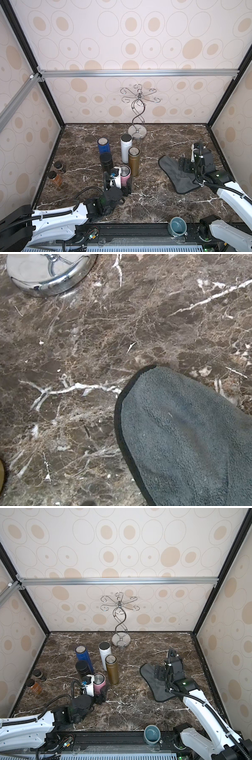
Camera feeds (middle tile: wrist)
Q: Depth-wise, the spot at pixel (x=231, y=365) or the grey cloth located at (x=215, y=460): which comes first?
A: The grey cloth located at (x=215, y=460).
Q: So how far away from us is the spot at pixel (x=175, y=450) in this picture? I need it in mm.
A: 248 mm.
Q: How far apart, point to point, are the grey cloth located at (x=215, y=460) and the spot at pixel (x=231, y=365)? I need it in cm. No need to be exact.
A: 11 cm.
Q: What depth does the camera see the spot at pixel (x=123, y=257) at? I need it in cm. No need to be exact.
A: 41 cm.
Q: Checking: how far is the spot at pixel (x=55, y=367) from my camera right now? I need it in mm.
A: 374 mm.
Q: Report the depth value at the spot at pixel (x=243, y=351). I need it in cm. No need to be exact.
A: 27 cm.
